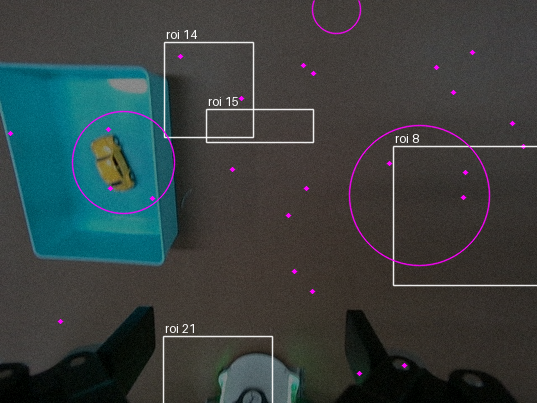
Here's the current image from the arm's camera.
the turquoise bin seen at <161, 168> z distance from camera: 543 millimeters
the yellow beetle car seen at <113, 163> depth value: 584 millimeters
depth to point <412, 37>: 519 millimeters
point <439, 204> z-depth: 604 millimeters
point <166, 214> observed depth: 572 millimeters
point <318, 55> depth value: 536 millimeters
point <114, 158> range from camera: 586 millimeters
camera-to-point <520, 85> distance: 532 millimeters
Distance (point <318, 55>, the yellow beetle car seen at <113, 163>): 406 millimeters
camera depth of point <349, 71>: 541 millimeters
